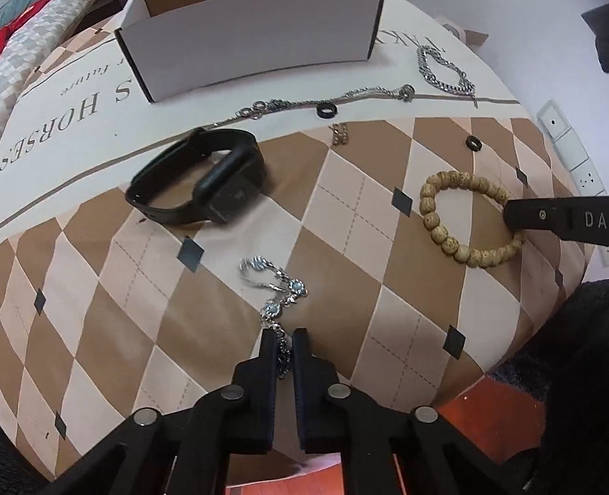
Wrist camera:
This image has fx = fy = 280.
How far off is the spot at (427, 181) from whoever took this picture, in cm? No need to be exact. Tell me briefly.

The spot at (427, 181) lies at roughly 16 centimeters from the camera.

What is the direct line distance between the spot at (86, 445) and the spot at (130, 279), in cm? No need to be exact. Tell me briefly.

The spot at (86, 445) and the spot at (130, 279) sit about 11 centimeters from each other.

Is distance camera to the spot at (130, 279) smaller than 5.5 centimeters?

no

